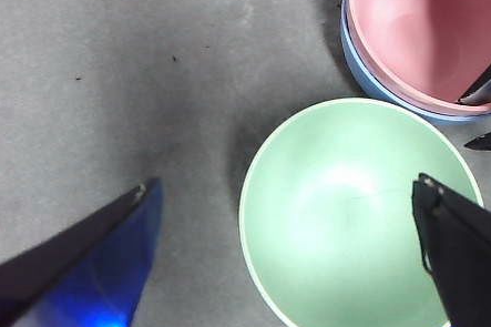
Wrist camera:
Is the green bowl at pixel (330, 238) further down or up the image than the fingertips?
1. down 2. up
1. down

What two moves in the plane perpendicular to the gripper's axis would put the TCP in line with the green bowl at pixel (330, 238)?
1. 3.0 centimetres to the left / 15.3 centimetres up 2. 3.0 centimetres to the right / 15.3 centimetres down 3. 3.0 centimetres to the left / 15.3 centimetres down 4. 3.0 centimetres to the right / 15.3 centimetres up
2. 3.0 centimetres to the right / 15.3 centimetres down

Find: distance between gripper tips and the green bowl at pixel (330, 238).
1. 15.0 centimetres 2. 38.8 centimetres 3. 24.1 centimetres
3. 24.1 centimetres

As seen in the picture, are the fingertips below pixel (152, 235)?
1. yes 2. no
2. no

